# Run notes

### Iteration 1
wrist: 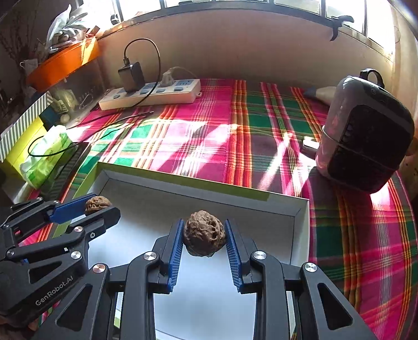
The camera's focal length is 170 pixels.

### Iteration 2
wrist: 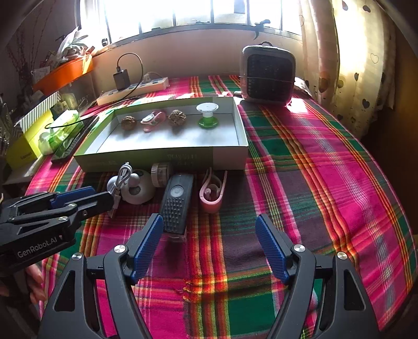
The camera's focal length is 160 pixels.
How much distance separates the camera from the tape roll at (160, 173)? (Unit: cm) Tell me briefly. Maybe 15.8 cm.
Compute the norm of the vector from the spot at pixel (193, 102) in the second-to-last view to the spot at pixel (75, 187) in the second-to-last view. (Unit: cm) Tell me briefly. It's about 26.2 cm.
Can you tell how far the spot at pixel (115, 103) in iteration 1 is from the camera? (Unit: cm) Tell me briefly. 34.2 cm.
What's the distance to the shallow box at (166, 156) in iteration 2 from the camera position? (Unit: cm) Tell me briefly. Approximately 17.2 cm.
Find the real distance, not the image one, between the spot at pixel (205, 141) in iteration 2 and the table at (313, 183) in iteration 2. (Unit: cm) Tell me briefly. I get 15.7 cm.
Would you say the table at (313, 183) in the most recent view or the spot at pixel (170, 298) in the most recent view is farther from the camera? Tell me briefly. The table at (313, 183) in the most recent view is further away.
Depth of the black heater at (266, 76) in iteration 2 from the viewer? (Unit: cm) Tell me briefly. That's 25.8 cm.
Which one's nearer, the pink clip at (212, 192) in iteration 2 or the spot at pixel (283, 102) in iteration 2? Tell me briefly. Pretty sure it's the pink clip at (212, 192) in iteration 2.
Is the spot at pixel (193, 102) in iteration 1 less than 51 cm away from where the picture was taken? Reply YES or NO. YES.
